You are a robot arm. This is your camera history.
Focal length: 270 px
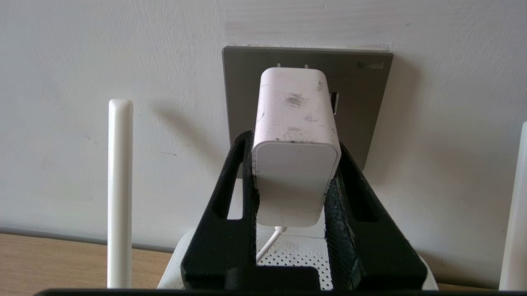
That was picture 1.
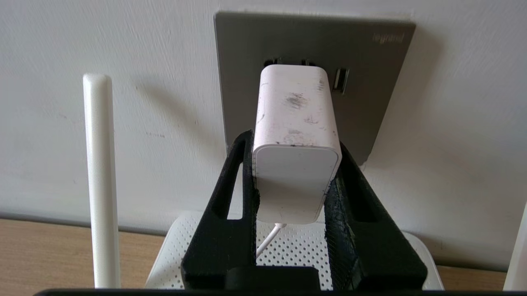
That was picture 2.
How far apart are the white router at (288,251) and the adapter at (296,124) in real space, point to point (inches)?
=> 5.2 in.
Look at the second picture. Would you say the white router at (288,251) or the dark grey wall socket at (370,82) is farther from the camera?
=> The white router.
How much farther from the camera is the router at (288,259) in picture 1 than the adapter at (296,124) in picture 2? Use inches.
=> 4.2 in.
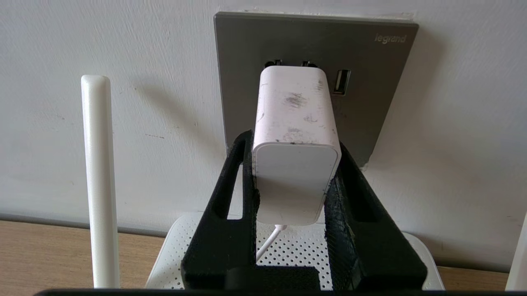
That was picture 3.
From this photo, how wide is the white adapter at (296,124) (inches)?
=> 1.1 in.
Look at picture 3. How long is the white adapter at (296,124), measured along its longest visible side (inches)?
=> 2.7 in.
